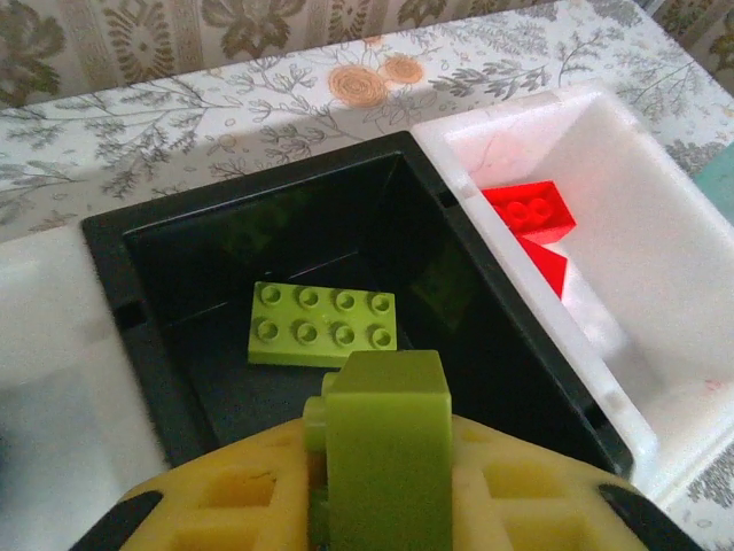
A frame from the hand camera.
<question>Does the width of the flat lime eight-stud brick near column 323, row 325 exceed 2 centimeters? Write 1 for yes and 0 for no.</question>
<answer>1</answer>
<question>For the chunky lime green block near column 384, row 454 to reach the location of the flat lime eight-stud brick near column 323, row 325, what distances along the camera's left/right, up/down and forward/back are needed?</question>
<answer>Left 2.2 centimeters, up 0.5 centimeters, forward 12.6 centimeters.</answer>
